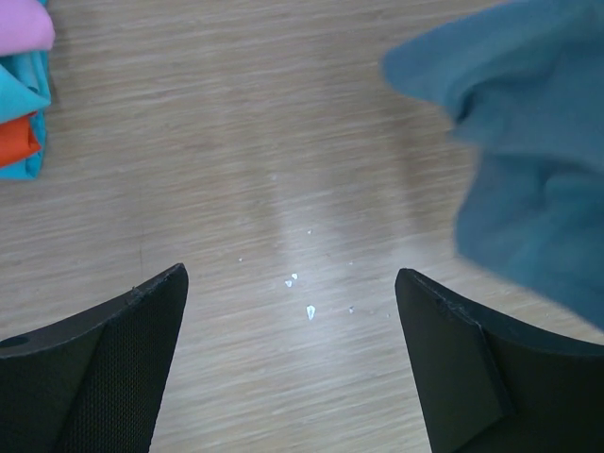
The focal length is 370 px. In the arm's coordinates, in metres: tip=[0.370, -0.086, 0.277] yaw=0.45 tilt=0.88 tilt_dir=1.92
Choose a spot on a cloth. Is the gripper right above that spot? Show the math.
Cloth: at (25, 24)
Where the gripper would land: (267, 245)
Gap right in the picture ~ -0.200 m
Gap up in the picture ~ 0.182 m
Picture right, in the arm's axes = (cos(yaw), sin(yaw)) = (cos(0.45), sin(0.45)) = (0.900, 0.435)
Picture up, in the arm's axes = (-sin(yaw), cos(yaw)) = (-0.435, 0.900)
Move = gap right * picture right + gap up * picture up = -0.200 * (0.900, 0.435) + 0.182 * (-0.435, 0.900) = (-0.259, 0.077) m
New position = tip + move = (0.370, -0.086) + (-0.259, 0.077) = (0.111, -0.009) m
Length of the move = sqrt((-0.259)**2 + 0.077**2) = 0.270 m
Lined up (within 0.02 m)? 0.270 >= 0.02, so no
